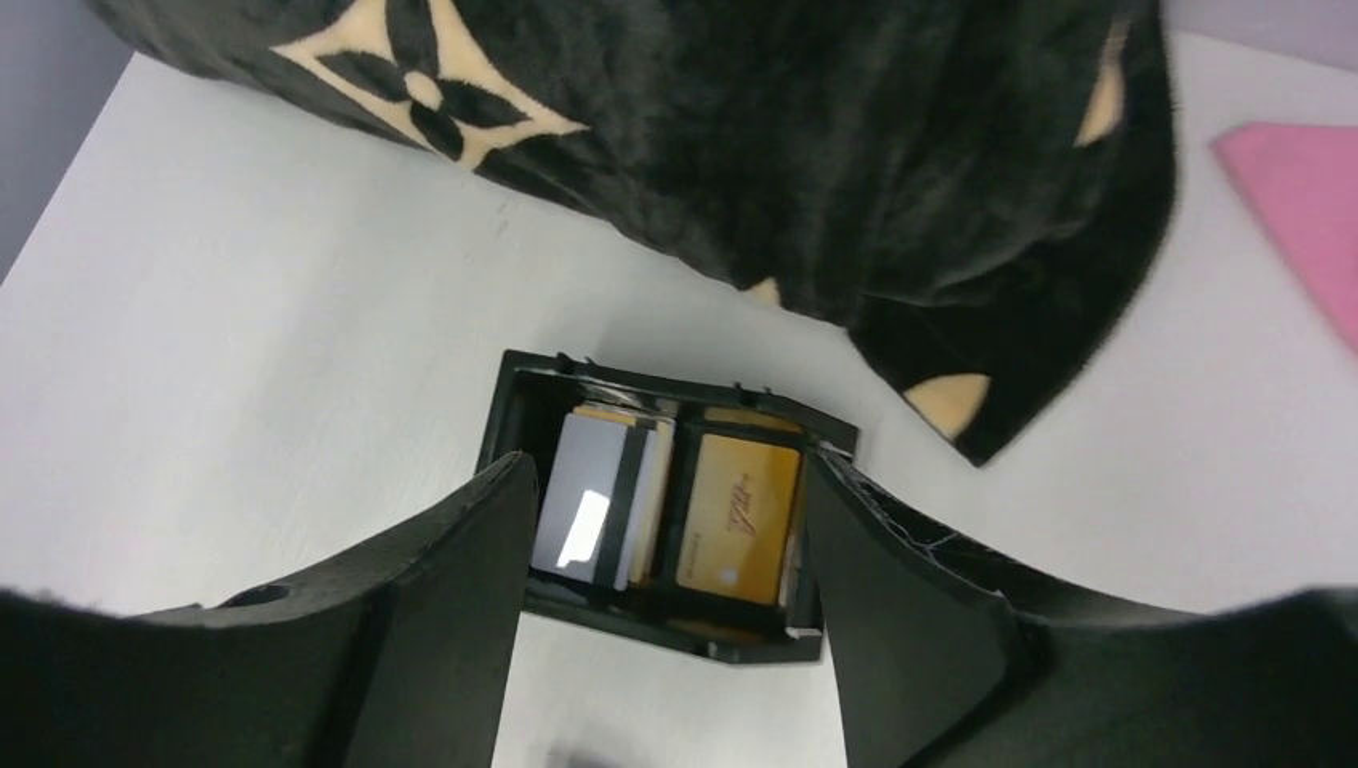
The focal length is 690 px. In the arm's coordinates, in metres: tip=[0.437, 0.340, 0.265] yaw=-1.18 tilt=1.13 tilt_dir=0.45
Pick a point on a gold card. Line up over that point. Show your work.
Gold card: pixel (737, 524)
Where the gripper would land: (732, 519)
Error right in the picture ≈ 0.003 m
Error up in the picture ≈ -0.003 m
Picture right, in the arm's axes = (cos(yaw), sin(yaw)) = (cos(-1.18), sin(-1.18)) = (0.381, -0.925)
Picture up, in the arm's axes = (-sin(yaw), cos(yaw)) = (0.925, 0.381)
Move = error right · picture right + error up · picture up = 0.003 · (0.381, -0.925) + (-0.003) · (0.925, 0.381) = (-0.002, -0.004) m
Target = tip + move = (0.437, 0.340) + (-0.002, -0.004) = (0.435, 0.336) m
Distance to move = √((-0.002)² + (-0.004)²) = 0.004 m
Already lined up (within 0.02 m)? 0.004 < 0.02, so yes
